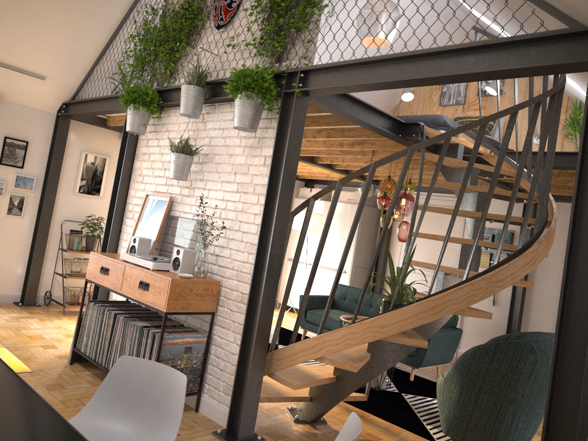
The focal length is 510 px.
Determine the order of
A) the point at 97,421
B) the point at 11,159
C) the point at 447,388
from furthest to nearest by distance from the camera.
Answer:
the point at 11,159 > the point at 447,388 > the point at 97,421

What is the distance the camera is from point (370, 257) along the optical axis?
27.8ft

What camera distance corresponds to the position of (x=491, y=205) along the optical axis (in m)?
7.31

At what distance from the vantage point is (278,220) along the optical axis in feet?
11.2

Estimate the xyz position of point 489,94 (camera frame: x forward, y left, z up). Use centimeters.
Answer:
(754, -290, 155)

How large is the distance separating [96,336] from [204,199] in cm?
140

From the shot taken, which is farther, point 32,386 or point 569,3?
point 32,386

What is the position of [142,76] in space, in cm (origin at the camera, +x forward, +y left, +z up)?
(508, 152, 123)

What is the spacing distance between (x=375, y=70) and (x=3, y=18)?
163 inches

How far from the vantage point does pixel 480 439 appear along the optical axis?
3761mm

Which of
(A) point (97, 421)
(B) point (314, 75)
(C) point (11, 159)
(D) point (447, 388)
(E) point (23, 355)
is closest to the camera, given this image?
(A) point (97, 421)

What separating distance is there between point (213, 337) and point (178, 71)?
8.01 ft

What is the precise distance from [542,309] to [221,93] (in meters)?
5.13

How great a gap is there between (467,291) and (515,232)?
440 centimetres

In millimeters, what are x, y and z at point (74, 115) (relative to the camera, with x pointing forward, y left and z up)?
(6071, 2621, 999)

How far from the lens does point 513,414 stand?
3660mm

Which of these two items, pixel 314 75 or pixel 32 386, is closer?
pixel 314 75

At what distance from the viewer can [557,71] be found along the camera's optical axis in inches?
93.5

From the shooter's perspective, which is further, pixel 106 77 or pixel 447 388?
pixel 106 77

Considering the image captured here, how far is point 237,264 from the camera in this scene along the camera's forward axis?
371cm

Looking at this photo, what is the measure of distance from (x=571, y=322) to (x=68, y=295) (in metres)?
5.58

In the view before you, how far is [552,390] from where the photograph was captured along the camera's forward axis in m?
2.12

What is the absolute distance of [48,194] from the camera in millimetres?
6206
